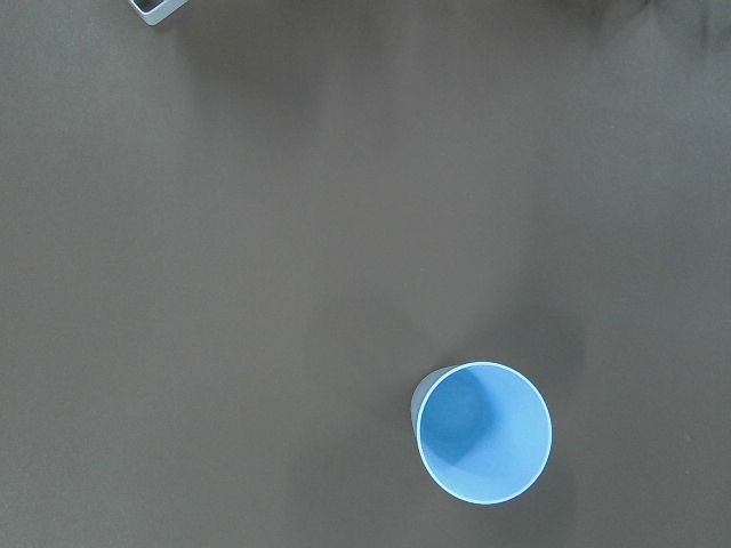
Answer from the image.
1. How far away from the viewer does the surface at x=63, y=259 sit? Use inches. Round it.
14 inches
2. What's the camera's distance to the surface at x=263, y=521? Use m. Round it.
0.36 metres
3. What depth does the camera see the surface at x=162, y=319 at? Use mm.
366 millimetres
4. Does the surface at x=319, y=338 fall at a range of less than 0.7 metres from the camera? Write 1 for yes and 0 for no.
1
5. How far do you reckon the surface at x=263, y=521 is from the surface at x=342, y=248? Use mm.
194 millimetres
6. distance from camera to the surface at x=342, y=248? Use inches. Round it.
15 inches
